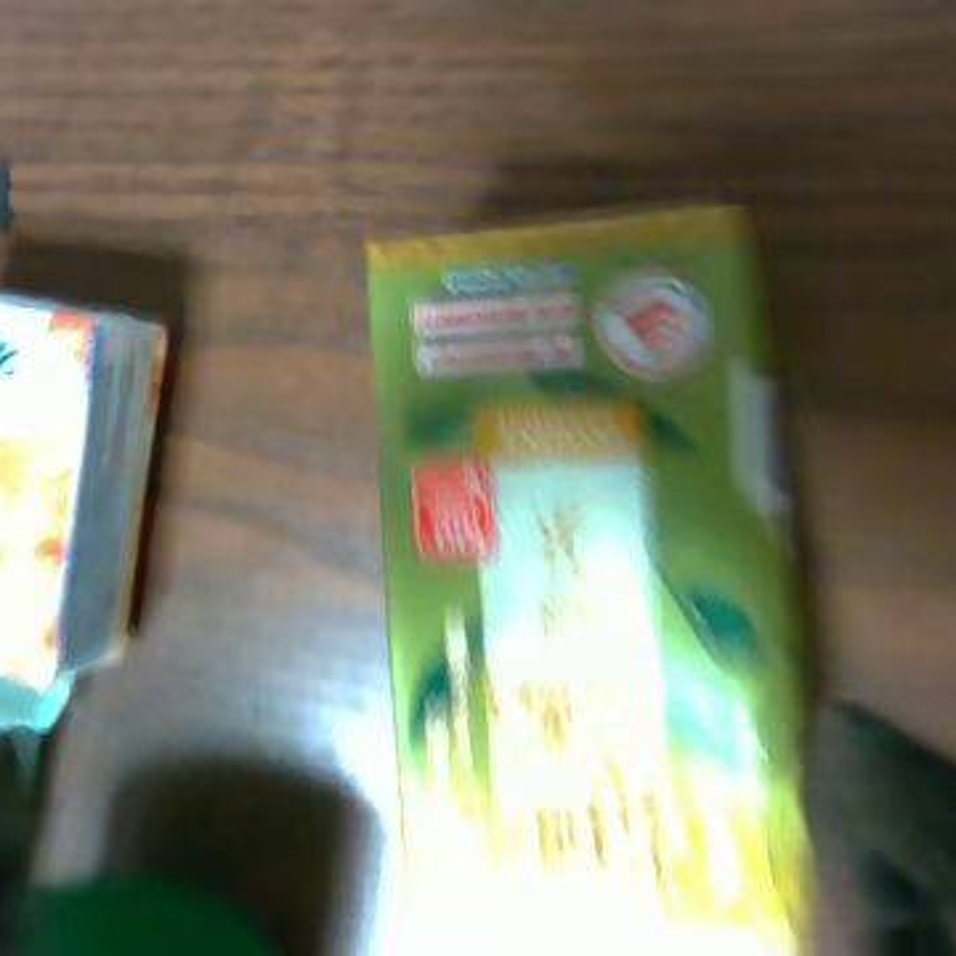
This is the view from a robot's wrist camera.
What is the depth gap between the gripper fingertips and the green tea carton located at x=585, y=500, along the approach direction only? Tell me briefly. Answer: Around 41 millimetres forward.
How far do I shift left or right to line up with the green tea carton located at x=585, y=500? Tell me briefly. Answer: 25 millimetres right, roughly.
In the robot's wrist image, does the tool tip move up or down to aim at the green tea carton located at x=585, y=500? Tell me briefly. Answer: Direction: up.
